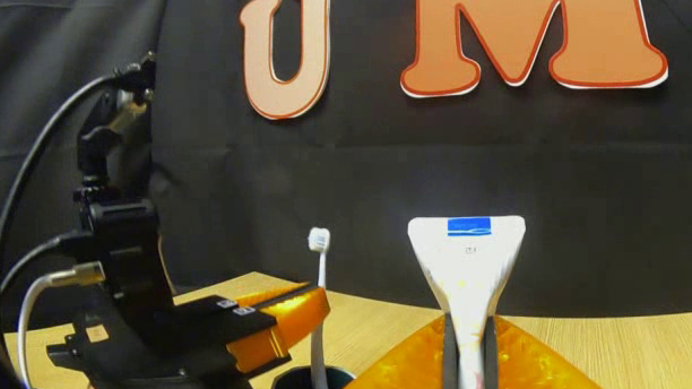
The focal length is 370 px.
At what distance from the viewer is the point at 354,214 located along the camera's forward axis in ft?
2.021

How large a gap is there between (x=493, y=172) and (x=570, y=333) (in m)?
0.282

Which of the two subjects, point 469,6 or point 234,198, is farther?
point 234,198

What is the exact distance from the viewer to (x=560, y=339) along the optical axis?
382 millimetres

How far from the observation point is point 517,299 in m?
0.474

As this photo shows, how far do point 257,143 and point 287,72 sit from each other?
17.8cm

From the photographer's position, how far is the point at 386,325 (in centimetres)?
53.0

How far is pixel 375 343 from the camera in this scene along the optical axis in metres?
0.472

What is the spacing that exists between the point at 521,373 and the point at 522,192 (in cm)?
38.8

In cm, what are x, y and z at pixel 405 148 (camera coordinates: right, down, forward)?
(8.6, -7.6, 52.0)

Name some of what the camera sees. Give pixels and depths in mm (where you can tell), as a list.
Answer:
- toothpaste [467, 265]: 137 mm
- toothbrush [319, 364]

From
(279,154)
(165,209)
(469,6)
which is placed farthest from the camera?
(165,209)

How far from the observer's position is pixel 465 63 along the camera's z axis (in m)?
0.422

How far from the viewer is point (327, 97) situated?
23.29 inches

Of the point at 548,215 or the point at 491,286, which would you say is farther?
the point at 548,215

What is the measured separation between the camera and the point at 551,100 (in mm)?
367

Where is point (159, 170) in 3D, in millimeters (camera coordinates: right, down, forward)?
(-550, -60, 941)

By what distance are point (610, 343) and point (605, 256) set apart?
138 mm
